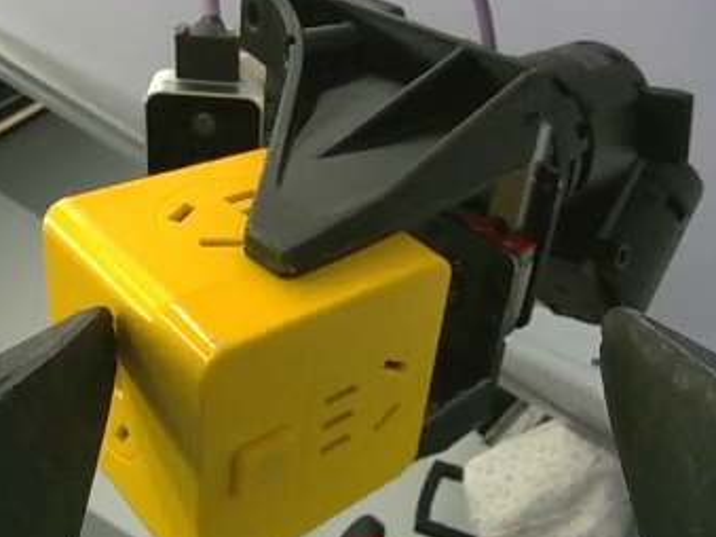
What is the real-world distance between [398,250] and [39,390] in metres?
0.073

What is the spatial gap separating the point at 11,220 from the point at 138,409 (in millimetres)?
3280

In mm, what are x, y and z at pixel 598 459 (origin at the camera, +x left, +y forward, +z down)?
(-245, 852, 194)

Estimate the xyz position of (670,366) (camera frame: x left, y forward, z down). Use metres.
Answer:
(-0.044, 0.118, 0.014)

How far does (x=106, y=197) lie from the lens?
16.6cm

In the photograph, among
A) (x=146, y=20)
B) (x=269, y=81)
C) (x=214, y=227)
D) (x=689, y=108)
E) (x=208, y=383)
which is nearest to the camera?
(x=208, y=383)

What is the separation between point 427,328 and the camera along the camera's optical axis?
0.169m

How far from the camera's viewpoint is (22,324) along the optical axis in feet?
9.580

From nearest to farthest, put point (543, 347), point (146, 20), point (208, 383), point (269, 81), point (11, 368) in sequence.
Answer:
point (11, 368)
point (208, 383)
point (269, 81)
point (543, 347)
point (146, 20)

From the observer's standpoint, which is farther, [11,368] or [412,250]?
[412,250]

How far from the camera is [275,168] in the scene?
6.57 inches

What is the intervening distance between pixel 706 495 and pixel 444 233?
0.123 meters

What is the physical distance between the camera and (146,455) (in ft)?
0.514

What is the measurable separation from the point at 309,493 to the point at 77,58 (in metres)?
0.833

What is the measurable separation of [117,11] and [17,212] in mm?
2574

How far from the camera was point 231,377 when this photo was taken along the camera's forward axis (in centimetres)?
13.6

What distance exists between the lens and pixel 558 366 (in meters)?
0.550

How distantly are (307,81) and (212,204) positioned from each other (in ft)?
0.157

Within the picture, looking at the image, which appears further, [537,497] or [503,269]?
[537,497]

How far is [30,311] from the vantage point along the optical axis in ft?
9.724

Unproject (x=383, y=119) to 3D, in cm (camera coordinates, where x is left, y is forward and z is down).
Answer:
(-0.6, 18.4, -3.3)

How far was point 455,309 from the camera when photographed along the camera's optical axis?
230mm

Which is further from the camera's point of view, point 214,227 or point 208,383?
point 214,227
